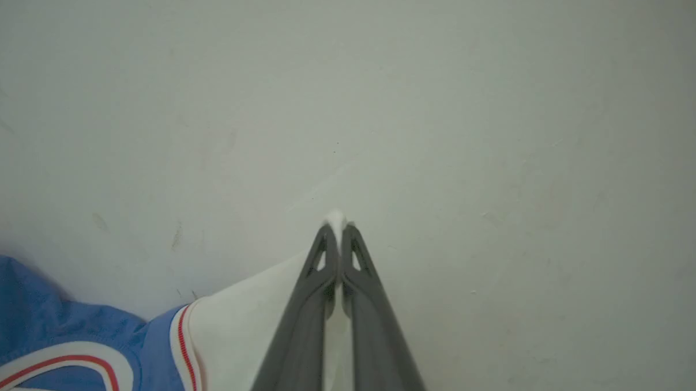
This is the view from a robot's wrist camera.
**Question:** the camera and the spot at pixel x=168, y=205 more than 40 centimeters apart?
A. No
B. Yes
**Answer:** A

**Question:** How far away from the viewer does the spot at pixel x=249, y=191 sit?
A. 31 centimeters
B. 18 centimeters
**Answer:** B

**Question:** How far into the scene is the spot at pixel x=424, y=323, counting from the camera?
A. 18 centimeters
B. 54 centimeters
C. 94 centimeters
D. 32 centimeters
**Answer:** A

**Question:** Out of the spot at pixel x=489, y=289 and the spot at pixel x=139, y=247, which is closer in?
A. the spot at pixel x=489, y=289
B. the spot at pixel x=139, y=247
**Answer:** A

